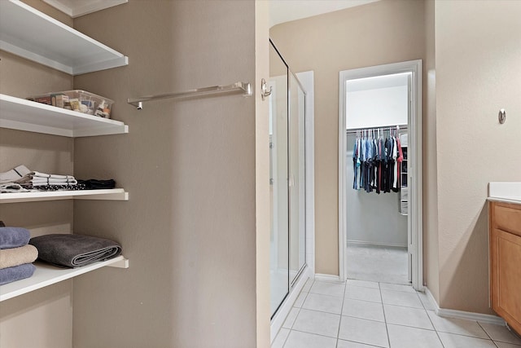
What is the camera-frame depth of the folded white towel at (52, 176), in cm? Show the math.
Edge pixels: (30, 175), (74, 177)
True span across the view ≈ 18.3 cm
Span in pixels = √((74 − 30)² + (177 − 175)²) = 44 px
Focal length ≈ 260 px
Distance = focal length × true span ÷ span in pixels = 260 × 18.3 ÷ 44 = 108.1 cm
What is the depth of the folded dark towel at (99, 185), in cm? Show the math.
Edge pixels: (78, 184), (116, 184)
True span across the view ≈ 18.8 cm
Span in pixels = 116 − 78 = 38 px
Distance = focal length × true span ÷ span in pixels = 260 × 18.8 ÷ 38 = 128.6 cm
